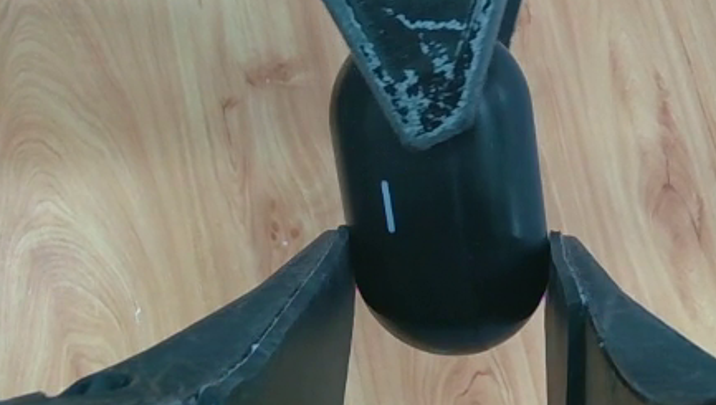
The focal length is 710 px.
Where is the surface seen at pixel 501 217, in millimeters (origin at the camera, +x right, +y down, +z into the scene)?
(27, 3, 129)

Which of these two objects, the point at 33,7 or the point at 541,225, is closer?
the point at 541,225

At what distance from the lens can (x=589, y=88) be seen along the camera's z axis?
1.570 feet

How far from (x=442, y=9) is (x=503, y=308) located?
2.21 inches

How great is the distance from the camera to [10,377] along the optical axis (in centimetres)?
33.4

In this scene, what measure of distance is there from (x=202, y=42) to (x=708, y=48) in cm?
38.8

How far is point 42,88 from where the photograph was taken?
368 mm

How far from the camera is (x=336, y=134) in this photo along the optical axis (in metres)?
0.14

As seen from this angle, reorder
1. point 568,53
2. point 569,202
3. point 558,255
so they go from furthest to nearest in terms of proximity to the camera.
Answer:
point 568,53 > point 569,202 > point 558,255

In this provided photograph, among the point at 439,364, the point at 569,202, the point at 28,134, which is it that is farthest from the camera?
the point at 569,202

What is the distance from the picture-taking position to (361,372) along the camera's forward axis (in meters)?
0.38

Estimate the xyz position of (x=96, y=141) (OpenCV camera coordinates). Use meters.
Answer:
(-0.125, -0.031, 0.370)

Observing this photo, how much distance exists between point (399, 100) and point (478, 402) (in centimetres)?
31.0

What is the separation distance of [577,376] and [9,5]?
0.36 meters

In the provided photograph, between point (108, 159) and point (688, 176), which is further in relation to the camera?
point (688, 176)

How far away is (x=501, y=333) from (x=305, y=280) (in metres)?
0.04

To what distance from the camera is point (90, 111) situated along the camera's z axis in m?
0.37

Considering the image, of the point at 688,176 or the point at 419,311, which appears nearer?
the point at 419,311

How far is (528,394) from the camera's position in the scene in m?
0.41

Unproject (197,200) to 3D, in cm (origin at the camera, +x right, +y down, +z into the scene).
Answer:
(-7.9, -0.1, 37.7)

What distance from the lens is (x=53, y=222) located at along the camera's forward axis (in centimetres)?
35.5

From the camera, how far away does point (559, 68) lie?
0.47 metres

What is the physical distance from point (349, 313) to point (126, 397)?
7.8 cm
